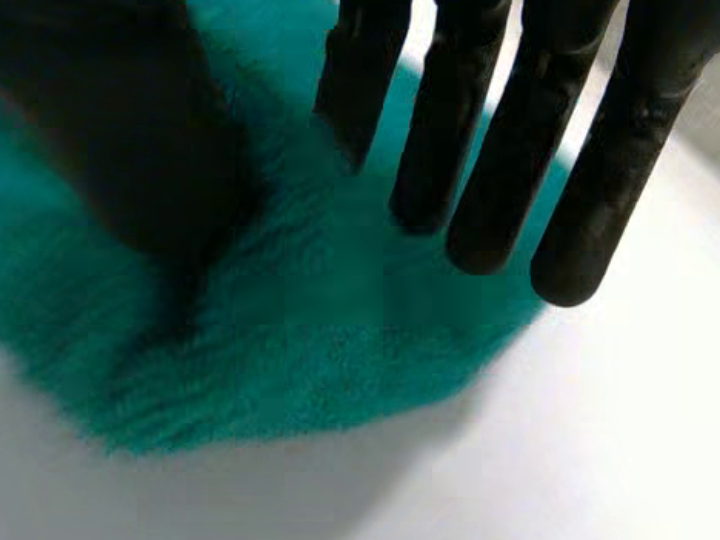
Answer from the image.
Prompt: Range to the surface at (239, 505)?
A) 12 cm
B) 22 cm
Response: A) 12 cm

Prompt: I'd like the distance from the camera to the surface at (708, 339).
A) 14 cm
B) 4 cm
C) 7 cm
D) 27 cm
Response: D) 27 cm

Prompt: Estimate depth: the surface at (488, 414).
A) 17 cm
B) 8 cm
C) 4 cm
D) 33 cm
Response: A) 17 cm

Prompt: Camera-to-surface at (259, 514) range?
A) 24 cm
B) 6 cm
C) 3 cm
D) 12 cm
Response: D) 12 cm

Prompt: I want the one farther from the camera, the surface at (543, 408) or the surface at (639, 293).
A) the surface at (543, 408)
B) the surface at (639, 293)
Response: B) the surface at (639, 293)

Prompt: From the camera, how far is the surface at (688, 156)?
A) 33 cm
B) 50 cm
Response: B) 50 cm

